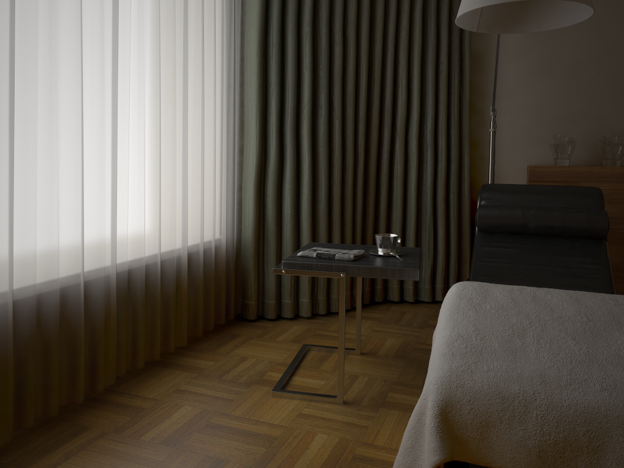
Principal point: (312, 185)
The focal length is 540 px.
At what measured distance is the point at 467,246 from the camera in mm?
3508

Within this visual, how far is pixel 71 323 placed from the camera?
1869mm

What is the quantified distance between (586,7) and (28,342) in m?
2.15

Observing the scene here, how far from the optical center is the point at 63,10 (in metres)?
1.81

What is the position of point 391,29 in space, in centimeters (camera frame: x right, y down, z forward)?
(48, -95, 327)

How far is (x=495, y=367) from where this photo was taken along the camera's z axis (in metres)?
1.36

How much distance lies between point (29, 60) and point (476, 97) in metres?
2.86

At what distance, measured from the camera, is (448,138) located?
11.4 ft

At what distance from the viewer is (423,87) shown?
341cm

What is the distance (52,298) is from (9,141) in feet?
1.75

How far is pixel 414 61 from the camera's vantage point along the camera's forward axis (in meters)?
3.35

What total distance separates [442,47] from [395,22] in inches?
14.5

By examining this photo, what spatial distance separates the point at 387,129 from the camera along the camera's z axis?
331cm

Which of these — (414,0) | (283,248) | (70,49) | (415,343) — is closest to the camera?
(70,49)

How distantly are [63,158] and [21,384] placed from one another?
0.73 m

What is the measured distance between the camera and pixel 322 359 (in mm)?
2445

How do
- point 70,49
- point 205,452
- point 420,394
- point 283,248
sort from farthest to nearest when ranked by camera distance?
1. point 283,248
2. point 420,394
3. point 70,49
4. point 205,452

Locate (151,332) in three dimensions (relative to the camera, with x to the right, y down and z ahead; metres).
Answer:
(-0.68, 0.63, 2.29)

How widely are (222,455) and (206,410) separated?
31 cm

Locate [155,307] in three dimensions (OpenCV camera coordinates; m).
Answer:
(-0.67, 0.52, 2.29)

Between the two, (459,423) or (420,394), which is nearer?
(459,423)

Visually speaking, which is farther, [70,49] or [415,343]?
[415,343]

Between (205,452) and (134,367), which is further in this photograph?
(134,367)
